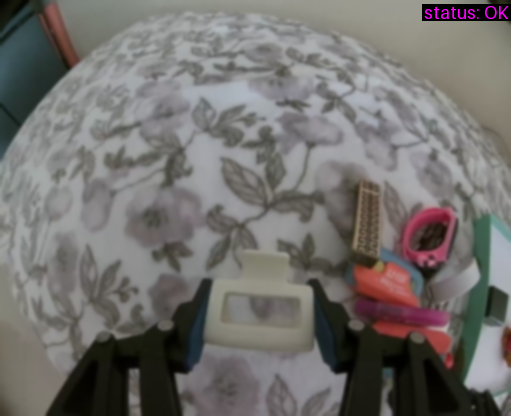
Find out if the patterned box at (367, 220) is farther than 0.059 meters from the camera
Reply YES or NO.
YES
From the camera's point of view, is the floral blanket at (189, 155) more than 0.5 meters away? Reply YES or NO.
NO
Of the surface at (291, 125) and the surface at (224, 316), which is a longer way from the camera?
surface at (291, 125)
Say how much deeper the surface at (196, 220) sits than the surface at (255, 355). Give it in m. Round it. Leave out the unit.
0.04
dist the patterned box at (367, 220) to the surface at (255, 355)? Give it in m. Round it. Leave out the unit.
0.13
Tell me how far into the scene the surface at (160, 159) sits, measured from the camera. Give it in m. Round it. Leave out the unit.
0.19
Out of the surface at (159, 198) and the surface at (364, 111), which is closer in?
surface at (159, 198)
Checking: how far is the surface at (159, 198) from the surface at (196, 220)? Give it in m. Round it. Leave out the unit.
0.04
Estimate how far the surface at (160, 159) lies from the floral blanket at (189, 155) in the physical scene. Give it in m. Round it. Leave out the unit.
0.03
